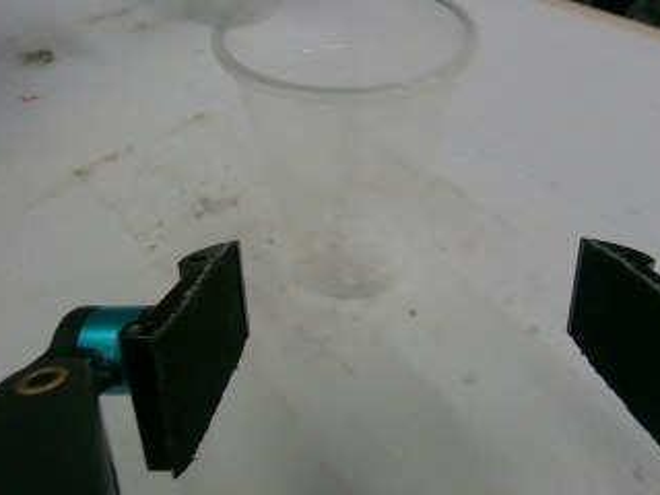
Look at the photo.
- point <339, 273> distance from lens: 183 mm
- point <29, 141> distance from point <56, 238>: 84 mm
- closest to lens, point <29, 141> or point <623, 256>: Point <623, 256>
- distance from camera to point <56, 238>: 203 mm
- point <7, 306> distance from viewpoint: 181 mm
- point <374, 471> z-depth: 134 mm
